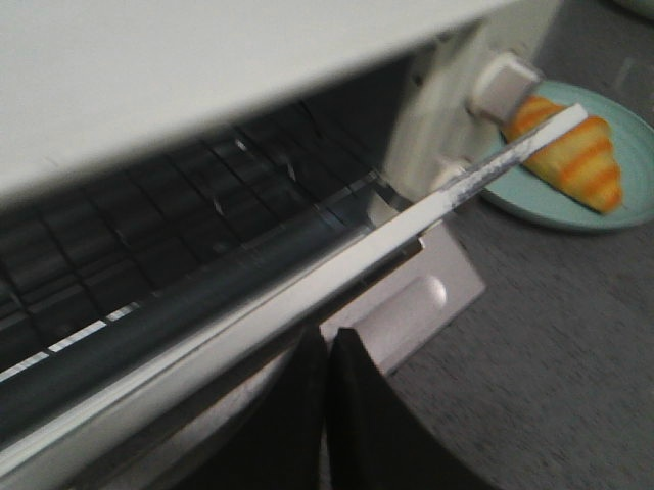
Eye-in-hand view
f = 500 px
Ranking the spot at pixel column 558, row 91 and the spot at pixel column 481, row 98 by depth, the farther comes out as the spot at pixel column 558, row 91.
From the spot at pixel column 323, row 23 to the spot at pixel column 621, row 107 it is seventeen inches.
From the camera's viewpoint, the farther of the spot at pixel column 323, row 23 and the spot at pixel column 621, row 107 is the spot at pixel column 621, row 107.
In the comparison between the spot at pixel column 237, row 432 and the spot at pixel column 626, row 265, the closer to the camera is the spot at pixel column 237, row 432.
